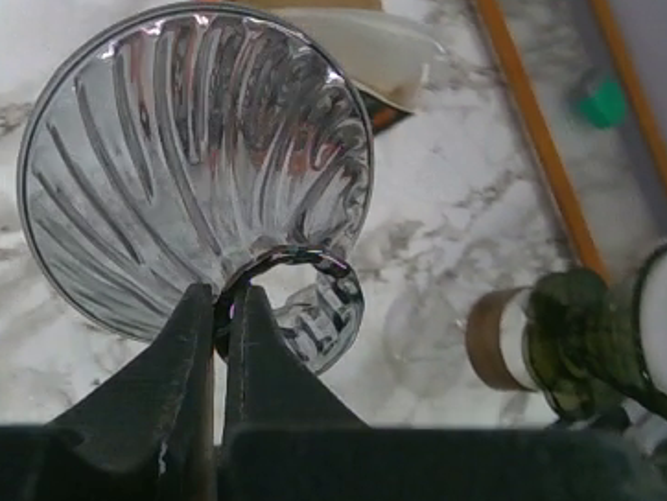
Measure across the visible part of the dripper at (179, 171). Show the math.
Physical size ≈ 9.7 cm
Opposite edges: (23, 143), (368, 205)
Size in the image = √((368 - 23)² + (205 - 143)²) = 351 px
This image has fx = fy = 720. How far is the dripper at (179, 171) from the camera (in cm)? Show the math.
Distance = focal length × physical size / size in the image = 720 × 9.7 / 351 = 19.9 cm
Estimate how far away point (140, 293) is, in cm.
18.6
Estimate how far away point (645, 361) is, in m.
0.36
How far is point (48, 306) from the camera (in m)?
0.43
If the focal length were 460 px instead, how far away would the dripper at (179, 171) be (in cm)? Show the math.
Distance = focal length × physical size / size in the image = 460 × 9.7 / 351 = 12.7 cm
